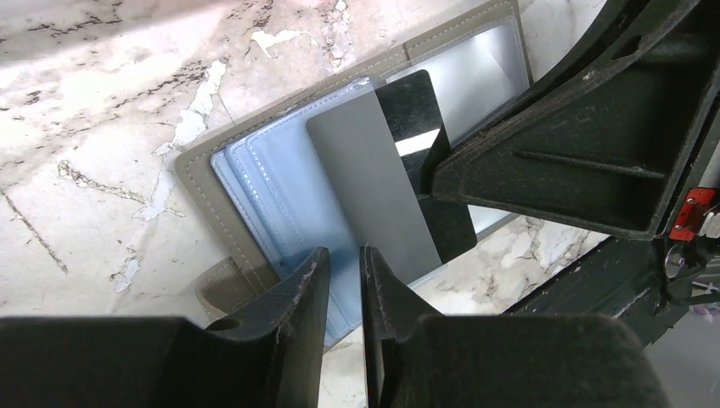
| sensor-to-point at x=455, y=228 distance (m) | 0.172 |
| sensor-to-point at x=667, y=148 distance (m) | 0.120 |
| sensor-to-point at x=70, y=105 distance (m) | 0.111 |
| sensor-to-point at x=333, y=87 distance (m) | 0.148 |
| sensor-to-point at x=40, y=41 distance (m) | 0.105 |
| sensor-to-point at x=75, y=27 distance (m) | 0.108 |
